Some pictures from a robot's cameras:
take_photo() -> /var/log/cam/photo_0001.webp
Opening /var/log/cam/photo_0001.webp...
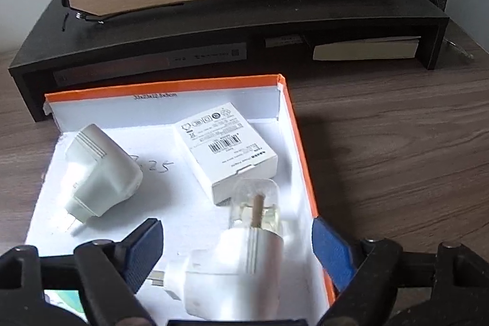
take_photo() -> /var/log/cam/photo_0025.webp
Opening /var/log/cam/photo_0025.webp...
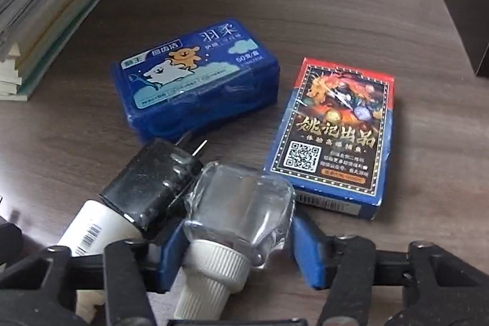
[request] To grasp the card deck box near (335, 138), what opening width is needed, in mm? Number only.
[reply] 59
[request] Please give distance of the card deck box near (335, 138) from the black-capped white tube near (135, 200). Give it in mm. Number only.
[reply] 103
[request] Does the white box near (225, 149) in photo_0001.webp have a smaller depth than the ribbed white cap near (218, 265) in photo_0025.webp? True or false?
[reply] false
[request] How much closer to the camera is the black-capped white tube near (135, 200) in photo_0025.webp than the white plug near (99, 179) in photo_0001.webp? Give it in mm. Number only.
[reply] 86
